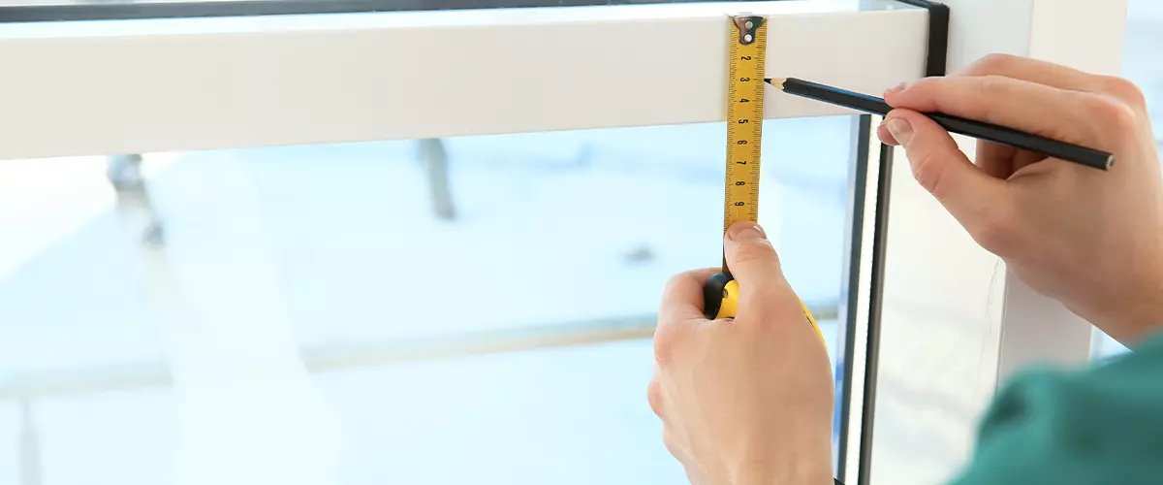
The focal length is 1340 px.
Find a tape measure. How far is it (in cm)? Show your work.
Position in the image: (742, 152)
Edges: (733, 315), (749, 16)
Size in pixels = √((749 - 733)² + (315 - 16)²) = 299 px
True size ≈ 14.9 cm
Depth = focal length × true size / size in pixels = 1340 × 14.9 / 299 = 66.8 cm
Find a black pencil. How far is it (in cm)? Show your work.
Position in the image: (949, 123)
Edges: (768, 81), (1113, 162)
Size in pixels = √((1113 - 768)² + (162 - 81)²) = 354 px
True size ≈ 16.4 cm
Depth = focal length × true size / size in pixels = 1340 × 16.4 / 354 = 62.1 cm
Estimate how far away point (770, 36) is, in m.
0.655
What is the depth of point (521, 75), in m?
0.633
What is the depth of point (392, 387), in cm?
81.1
